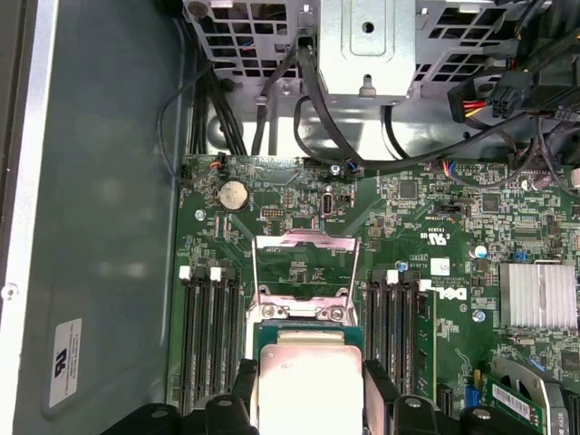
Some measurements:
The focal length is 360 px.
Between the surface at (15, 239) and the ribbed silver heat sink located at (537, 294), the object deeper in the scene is the ribbed silver heat sink located at (537, 294).
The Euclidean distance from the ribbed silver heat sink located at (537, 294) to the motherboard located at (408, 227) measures 0.094 m.
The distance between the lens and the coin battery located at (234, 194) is 0.251 m.
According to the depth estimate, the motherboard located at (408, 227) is 0.251 m from the camera.
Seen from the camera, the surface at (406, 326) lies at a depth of 0.241 m.
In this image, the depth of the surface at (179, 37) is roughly 0.251 m.
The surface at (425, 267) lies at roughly 0.248 m from the camera.
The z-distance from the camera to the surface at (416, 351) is 0.237 m.
